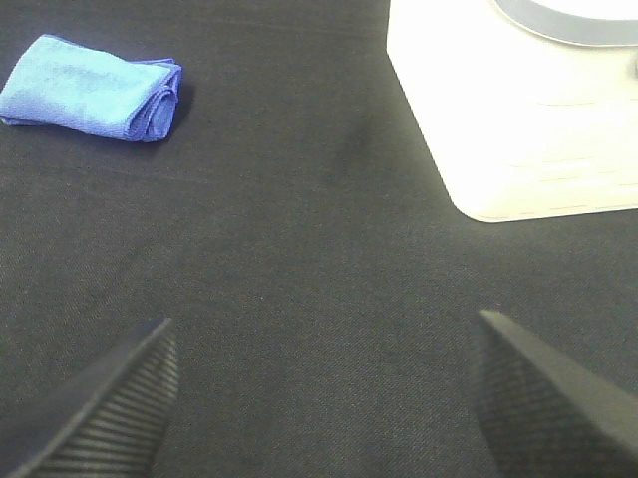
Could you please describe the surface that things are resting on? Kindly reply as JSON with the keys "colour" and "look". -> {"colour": "black", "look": "flat and fabric-like"}
What depth does the camera see the surface at (254, 245) at? -> 435 millimeters
Which sits further from the lens, the surface at (304, 451) or the towel near (93, 89)? -> the towel near (93, 89)
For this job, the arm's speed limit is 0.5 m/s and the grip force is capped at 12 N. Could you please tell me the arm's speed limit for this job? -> 0.5 m/s
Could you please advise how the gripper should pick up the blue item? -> Pinch it gently through all of its layers so that it stays folded as it is lifted.
what depth is the white container near (518, 109) at -> 345 millimeters
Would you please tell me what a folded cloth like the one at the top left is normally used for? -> It is normally used for wiping or drying things.
